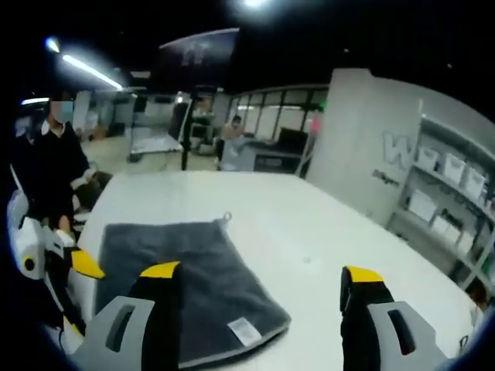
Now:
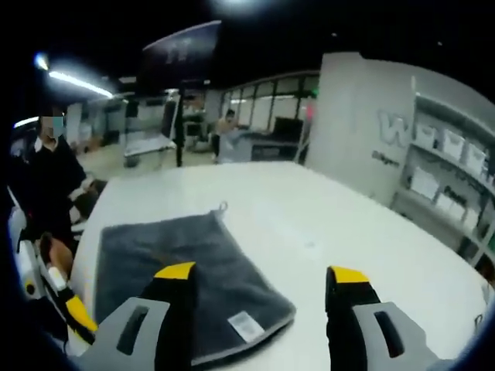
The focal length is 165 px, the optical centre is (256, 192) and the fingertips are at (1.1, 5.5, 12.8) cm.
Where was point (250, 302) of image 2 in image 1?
[250, 310]
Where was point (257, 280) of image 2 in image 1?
[257, 290]
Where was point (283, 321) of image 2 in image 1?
[278, 328]
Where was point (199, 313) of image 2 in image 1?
[194, 315]
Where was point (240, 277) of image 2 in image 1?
[241, 287]
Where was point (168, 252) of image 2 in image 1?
[173, 257]
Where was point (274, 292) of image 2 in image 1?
[272, 302]
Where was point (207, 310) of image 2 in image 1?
[208, 315]
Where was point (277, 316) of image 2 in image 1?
[273, 324]
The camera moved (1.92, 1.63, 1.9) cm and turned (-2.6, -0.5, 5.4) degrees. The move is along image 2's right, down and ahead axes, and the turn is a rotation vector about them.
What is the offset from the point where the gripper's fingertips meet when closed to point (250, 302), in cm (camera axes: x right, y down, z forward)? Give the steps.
Match in image 1: (250, 310)
Lens distortion: too large to triangulate
Depth: about 21.6 cm
Right of the camera: about -0.9 cm
Down from the camera: about 17.4 cm
Offset = (right, down, depth) - fingertips = (-0.9, 17.4, 21.6) - (1.1, 5.5, 12.8) = (-2.0, 11.9, 8.8) cm
Between the fingers? no
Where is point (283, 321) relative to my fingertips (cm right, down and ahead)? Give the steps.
Match in image 1: (278, 328)
Lens distortion: too large to triangulate
Depth: about 18.1 cm
Right of the camera: about 3.9 cm
Down from the camera: about 18.6 cm
Offset = (right, down, depth) - fingertips = (3.9, 18.6, 18.1) - (1.1, 5.5, 12.8) = (2.8, 13.1, 5.3) cm
Between the fingers? no
